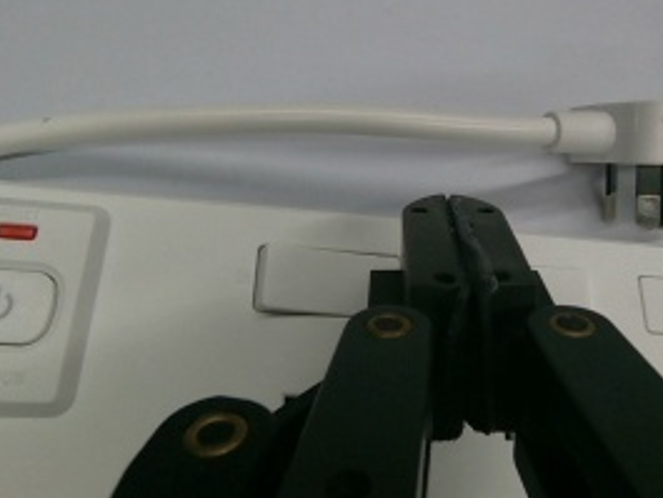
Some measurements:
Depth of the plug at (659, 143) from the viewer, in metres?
Roughly 0.125 m from the viewpoint.
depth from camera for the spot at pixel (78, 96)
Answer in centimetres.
I'd say 15.0 cm.
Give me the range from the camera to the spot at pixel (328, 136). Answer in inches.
Close to 6.0 in.
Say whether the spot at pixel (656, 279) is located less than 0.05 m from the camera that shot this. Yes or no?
No.
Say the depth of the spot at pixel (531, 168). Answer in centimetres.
The camera is 15.7 cm from the spot at pixel (531, 168).
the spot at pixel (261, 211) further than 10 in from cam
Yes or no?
No.
